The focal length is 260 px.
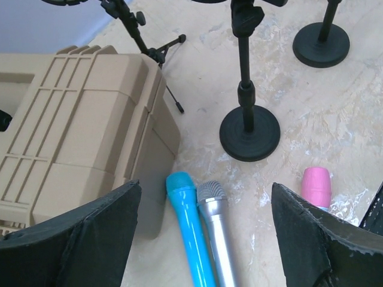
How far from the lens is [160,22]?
636 millimetres

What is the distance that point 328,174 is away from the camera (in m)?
0.372

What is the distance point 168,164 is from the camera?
44.2 cm

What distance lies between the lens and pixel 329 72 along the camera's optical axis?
0.475 metres

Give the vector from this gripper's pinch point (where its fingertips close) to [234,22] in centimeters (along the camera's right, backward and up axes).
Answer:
(3.1, -8.0, 13.4)

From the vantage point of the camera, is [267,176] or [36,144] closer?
[36,144]

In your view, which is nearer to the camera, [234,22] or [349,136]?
[234,22]

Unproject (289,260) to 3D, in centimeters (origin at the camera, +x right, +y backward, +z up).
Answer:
(4.2, -10.6, -5.1)

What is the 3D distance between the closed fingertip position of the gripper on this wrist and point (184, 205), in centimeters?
26.4

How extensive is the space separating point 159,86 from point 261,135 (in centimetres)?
20.5

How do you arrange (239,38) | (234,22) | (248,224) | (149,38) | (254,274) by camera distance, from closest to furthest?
1. (234,22)
2. (239,38)
3. (254,274)
4. (248,224)
5. (149,38)

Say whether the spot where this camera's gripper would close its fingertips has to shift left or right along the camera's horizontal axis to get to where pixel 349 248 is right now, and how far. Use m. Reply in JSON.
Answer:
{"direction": "right", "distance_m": 0.029}

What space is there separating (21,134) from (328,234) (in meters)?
0.314

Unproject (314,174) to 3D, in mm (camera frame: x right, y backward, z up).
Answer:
(187, -370, -48)

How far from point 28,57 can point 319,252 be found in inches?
15.38

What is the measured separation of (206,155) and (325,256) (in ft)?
1.311

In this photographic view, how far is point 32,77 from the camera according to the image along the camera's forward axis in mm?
339

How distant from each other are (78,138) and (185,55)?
0.370 meters

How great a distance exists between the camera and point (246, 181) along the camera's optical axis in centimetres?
43.3

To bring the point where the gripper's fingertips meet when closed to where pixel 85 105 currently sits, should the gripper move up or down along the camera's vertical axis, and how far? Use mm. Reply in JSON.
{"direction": "up", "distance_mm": 67}

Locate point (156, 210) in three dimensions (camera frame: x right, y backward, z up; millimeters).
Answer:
(-53, -410, -105)

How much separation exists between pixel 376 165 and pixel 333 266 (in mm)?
419

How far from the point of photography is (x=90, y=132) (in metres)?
0.278

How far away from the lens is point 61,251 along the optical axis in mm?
76

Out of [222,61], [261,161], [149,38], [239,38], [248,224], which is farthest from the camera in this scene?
[149,38]

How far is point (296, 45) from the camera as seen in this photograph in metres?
0.503

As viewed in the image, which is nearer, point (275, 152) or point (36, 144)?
point (36, 144)
